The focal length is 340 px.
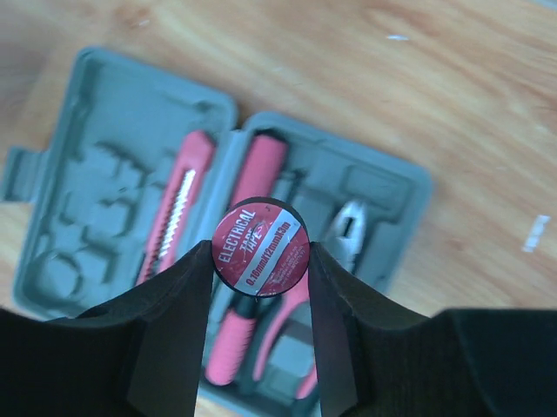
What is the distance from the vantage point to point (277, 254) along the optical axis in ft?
0.443

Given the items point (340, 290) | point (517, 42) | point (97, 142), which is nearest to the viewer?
point (340, 290)

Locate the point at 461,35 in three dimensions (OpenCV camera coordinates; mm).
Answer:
(118, -109, 213)

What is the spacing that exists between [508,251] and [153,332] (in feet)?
0.773

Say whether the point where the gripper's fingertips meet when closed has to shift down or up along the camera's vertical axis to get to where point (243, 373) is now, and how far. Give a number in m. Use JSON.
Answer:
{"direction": "down", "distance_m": 0.098}

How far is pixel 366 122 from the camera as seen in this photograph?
8.95 inches

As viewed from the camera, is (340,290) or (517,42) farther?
(517,42)

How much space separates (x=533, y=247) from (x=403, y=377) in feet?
0.756

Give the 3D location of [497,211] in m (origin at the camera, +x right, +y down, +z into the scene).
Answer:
(0.146, 0.004, 0.221)

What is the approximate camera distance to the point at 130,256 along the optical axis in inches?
9.98

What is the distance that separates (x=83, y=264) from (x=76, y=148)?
87 millimetres

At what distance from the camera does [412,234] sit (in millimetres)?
210

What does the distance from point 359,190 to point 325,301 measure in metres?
0.144

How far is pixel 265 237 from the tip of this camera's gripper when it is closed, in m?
0.017

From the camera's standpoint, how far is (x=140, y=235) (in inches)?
9.50

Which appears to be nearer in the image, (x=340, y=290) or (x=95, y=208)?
(x=340, y=290)

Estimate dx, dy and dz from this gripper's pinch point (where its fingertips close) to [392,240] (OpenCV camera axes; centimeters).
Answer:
(8.0, 0.2, 6.3)

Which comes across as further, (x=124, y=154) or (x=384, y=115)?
(x=124, y=154)

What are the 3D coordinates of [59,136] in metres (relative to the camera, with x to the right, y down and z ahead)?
(-0.154, -0.050, 0.239)

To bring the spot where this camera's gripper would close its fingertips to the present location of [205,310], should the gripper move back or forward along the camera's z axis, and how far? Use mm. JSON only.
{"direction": "back", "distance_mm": 31}

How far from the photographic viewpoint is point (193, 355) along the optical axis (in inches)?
4.03

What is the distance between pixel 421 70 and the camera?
21.9 cm

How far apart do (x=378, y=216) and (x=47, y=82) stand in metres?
0.267

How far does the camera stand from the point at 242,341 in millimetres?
230

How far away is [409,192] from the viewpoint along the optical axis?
216 millimetres

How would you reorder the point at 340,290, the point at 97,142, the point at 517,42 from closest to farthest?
1. the point at 340,290
2. the point at 517,42
3. the point at 97,142
